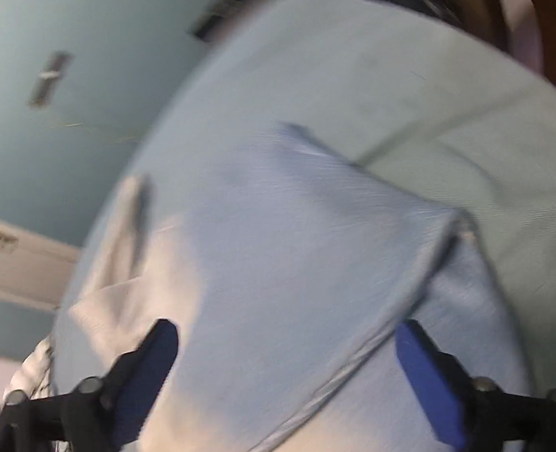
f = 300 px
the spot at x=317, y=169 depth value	0.308 m
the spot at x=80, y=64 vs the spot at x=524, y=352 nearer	The spot at x=524, y=352
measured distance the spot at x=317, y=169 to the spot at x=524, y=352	0.256 m
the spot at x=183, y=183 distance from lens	0.500 m
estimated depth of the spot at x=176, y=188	0.514 m
